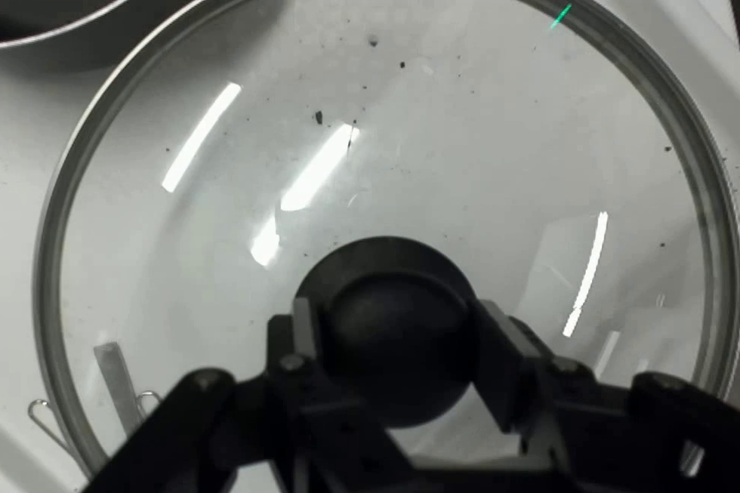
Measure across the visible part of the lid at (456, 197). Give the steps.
Real span: about 23.7 cm
Opposite edges: (38, 250), (721, 165)
Span in pixels = sqrt((721 - 38)^2 + (250 - 165)^2) = 688 px
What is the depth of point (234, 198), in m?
0.312
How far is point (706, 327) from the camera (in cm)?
19.6
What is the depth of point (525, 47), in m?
0.284
